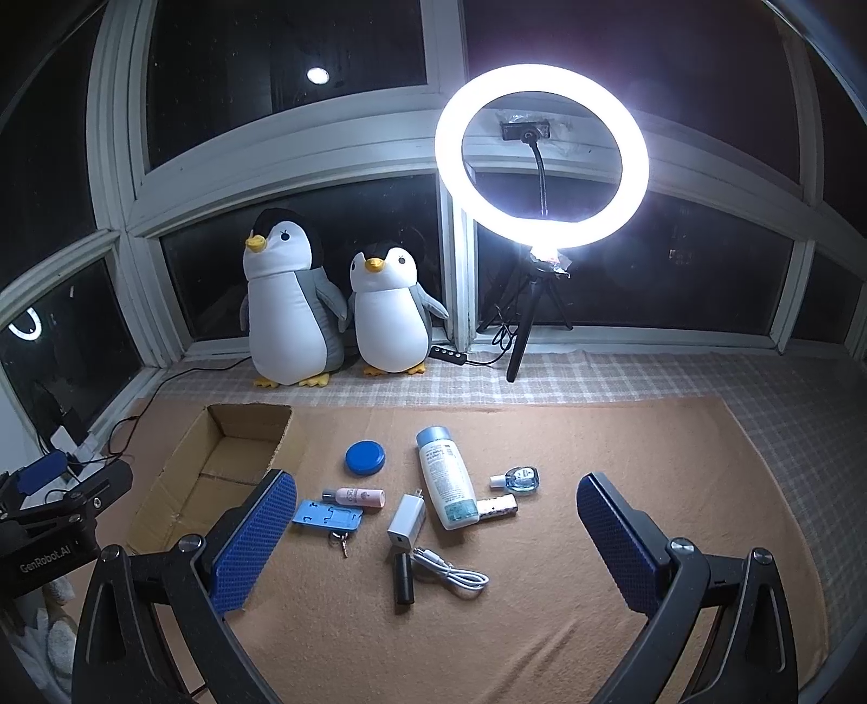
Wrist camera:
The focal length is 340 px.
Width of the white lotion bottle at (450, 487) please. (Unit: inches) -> ~1.8 inches
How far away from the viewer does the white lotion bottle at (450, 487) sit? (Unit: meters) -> ~0.338 meters
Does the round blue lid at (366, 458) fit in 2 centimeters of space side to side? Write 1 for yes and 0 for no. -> 0
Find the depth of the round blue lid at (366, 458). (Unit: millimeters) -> ~401 millimeters
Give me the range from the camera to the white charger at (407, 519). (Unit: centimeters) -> ~30.8 centimeters
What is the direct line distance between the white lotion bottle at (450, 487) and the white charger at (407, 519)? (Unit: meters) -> ~0.058 meters
